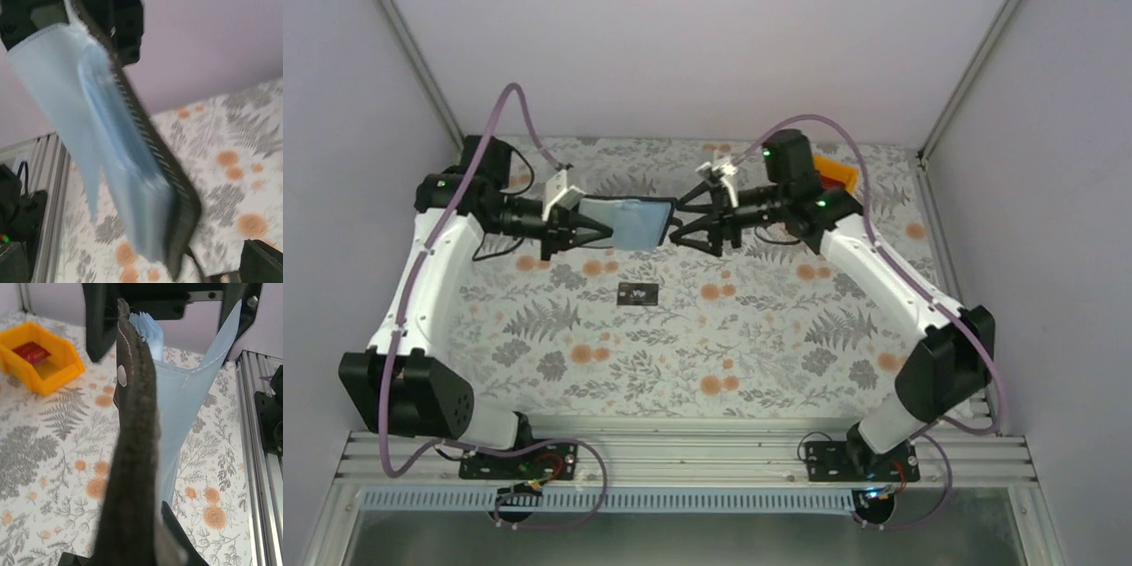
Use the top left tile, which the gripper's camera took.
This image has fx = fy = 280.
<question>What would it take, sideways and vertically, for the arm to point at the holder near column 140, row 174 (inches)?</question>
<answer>0.0 right, 1.2 up</answer>
